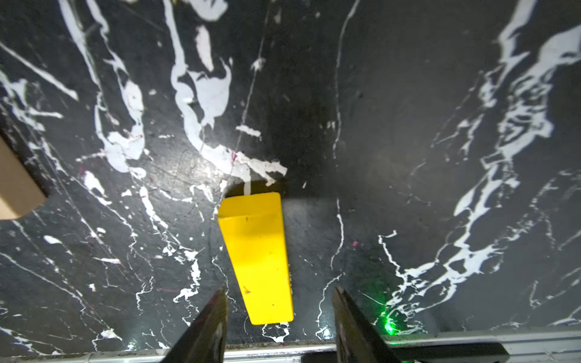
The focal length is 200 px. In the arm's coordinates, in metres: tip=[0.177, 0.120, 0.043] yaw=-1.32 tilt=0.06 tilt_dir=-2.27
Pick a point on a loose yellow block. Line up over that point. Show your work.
Loose yellow block: pixel (256, 251)
Where the gripper would land: (282, 267)
Error right in the picture ~ -0.014 m
Error up in the picture ~ 0.012 m
Picture right, in the arm's axes = (cos(yaw), sin(yaw)) = (cos(-1.32), sin(-1.32)) = (0.248, -0.969)
Picture up, in the arm's axes = (-sin(yaw), cos(yaw)) = (0.969, 0.248)
Move = error right * picture right + error up * picture up = -0.014 * (0.248, -0.969) + 0.012 * (0.969, 0.248) = (0.008, 0.017) m
Goal = tip + move = (0.177, 0.120) + (0.008, 0.017) = (0.185, 0.137) m
Length of the move = sqrt(0.008**2 + 0.017**2) = 0.019 m
Lined up to begin with (within 0.02 m)? 0.019 < 0.02, so yes
